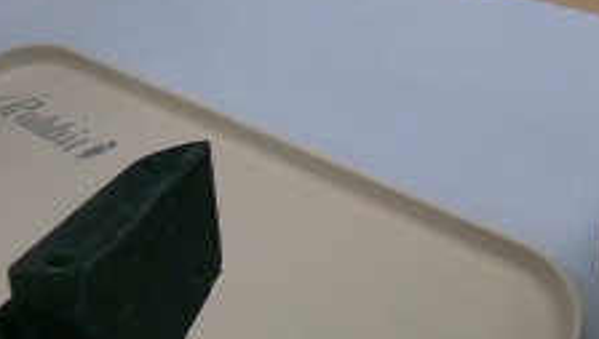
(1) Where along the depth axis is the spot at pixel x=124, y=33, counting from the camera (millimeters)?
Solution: Looks like 421 millimeters.
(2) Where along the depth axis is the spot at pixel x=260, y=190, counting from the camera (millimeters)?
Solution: Looks like 280 millimeters.
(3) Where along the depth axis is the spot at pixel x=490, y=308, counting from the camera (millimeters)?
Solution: Looks like 213 millimeters.
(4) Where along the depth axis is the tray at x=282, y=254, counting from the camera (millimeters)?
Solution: Looks like 249 millimeters.
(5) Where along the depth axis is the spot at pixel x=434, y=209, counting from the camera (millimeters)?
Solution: Looks like 245 millimeters.
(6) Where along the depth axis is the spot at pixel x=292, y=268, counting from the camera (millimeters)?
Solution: Looks like 243 millimeters.
